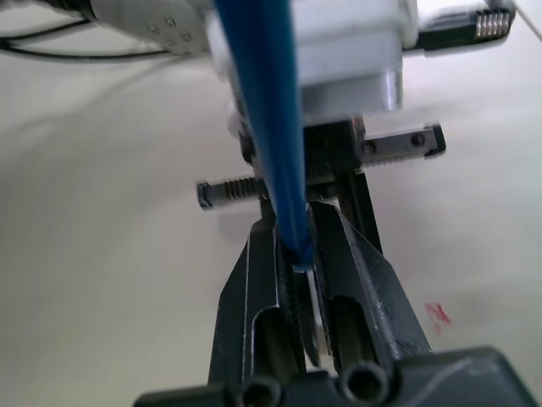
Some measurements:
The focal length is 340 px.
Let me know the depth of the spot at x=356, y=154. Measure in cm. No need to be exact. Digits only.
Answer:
14
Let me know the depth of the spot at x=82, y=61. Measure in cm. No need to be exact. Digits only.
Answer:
24
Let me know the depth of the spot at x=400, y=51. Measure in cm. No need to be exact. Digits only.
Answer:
8
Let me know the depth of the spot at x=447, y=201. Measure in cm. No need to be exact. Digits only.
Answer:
18
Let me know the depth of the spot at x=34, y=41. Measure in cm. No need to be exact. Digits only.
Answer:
24
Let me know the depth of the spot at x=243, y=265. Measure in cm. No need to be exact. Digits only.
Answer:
7
